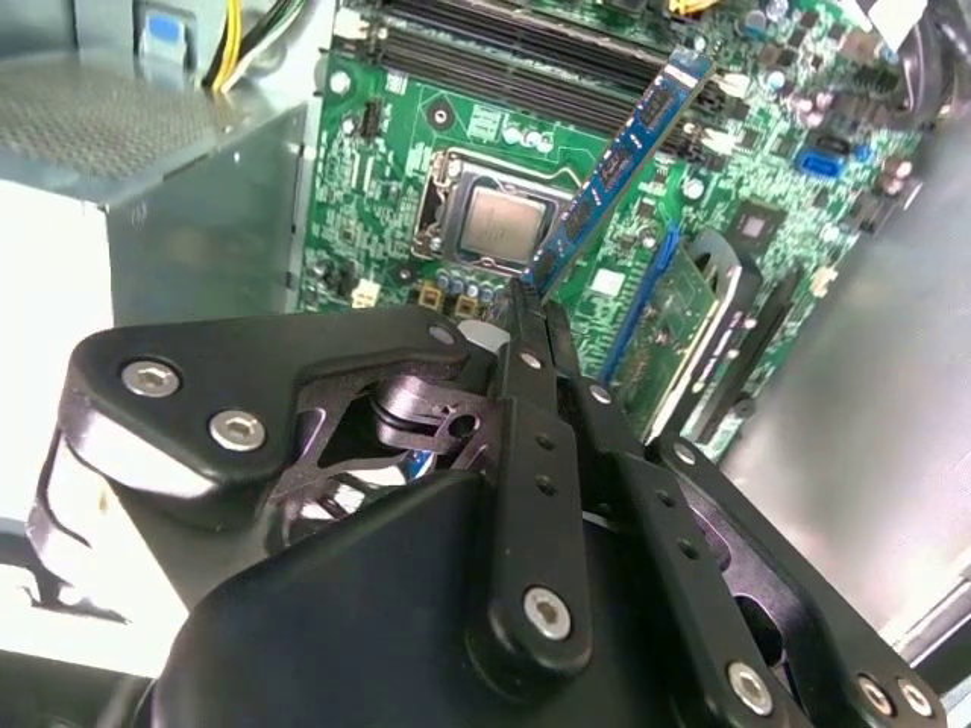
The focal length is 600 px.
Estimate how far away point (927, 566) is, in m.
0.201
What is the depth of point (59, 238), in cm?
13.7
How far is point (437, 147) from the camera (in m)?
0.260
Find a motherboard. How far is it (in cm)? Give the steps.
Pixel: (474, 112)
Endpoints: (315, 178), (858, 239)
Span in pixels = √((858 − 315)² + (239 − 178)²) = 546 px
Real span ≈ 24.7 cm
Depth = focal length × real span ÷ span in pixels = 600 × 24.7 ÷ 546 = 27.1 cm
